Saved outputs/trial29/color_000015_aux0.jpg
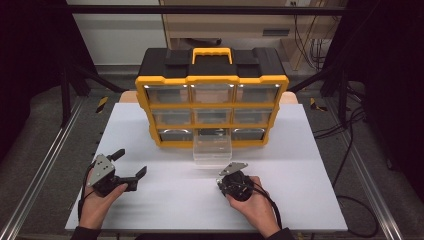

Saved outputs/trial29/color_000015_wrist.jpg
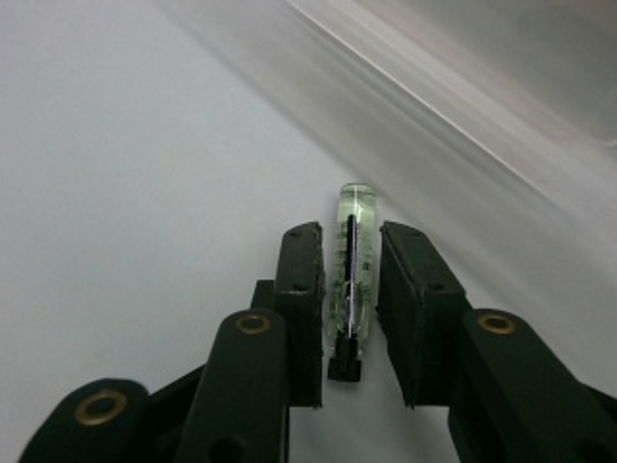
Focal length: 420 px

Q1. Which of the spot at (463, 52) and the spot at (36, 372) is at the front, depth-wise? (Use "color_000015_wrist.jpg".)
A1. the spot at (36, 372)

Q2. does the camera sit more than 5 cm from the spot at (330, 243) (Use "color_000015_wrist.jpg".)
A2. yes

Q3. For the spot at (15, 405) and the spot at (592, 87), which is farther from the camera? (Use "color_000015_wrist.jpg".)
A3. the spot at (592, 87)

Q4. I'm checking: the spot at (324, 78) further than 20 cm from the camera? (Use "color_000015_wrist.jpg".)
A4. no

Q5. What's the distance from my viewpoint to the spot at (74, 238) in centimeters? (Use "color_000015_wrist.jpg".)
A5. roughly 12.1 cm

